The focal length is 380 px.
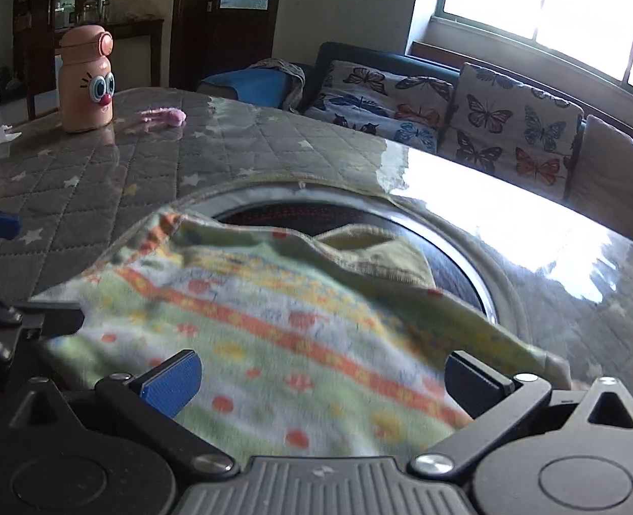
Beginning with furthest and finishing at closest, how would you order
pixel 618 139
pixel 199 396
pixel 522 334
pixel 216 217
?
pixel 618 139
pixel 216 217
pixel 522 334
pixel 199 396

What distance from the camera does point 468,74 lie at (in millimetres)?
1452

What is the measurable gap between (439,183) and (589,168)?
1428 mm

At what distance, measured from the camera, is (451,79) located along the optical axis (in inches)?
60.60

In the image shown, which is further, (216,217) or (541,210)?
(541,210)

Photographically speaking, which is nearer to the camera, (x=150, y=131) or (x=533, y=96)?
(x=150, y=131)

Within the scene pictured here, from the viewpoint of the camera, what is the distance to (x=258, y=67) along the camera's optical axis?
61.17 inches

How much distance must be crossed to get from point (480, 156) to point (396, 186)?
1.301m

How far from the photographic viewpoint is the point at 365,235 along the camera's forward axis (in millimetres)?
275

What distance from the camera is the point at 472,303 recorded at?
0.839ft

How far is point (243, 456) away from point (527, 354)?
158mm

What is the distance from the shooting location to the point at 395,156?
0.480m

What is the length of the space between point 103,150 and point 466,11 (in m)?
2.541

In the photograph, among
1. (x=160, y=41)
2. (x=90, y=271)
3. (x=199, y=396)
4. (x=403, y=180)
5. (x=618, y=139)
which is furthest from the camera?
(x=160, y=41)

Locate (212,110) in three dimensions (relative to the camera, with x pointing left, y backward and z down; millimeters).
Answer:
(163, -542, -229)

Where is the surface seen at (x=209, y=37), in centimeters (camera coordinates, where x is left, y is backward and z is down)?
(77.7, -231.6, -159.1)

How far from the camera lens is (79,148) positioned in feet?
1.274

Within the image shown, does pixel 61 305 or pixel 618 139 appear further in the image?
pixel 618 139

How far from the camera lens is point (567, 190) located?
4.582 ft

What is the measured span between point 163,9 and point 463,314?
112.67 inches

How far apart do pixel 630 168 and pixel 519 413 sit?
1.825m

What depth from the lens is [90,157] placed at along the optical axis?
368 mm

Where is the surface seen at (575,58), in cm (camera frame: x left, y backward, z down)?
(-169.3, -177.9, -132.3)
